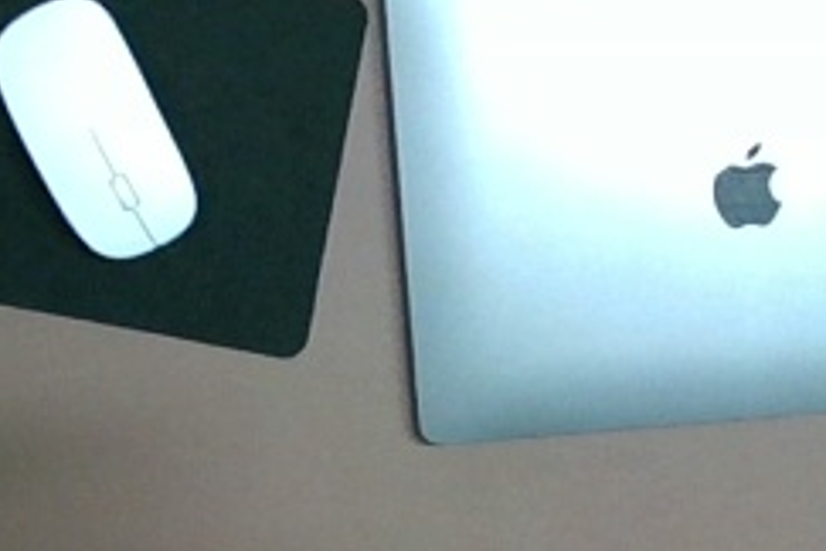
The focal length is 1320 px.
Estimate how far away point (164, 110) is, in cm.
57.5
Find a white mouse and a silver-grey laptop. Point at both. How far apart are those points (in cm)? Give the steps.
White mouse: at (83, 110), depth ≈ 55.3 cm
Silver-grey laptop: at (756, 178), depth ≈ 58.2 cm
Offset in the image plane ≈ 29.2 cm
Depth offset = 58.2 - 55.3 = 2.9 cm
Total distance = √(offset in the image plane² + depth offset²) = √(29.2² + 2.9²) = 29.3 cm
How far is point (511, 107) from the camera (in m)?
0.573
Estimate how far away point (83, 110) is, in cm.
55.3
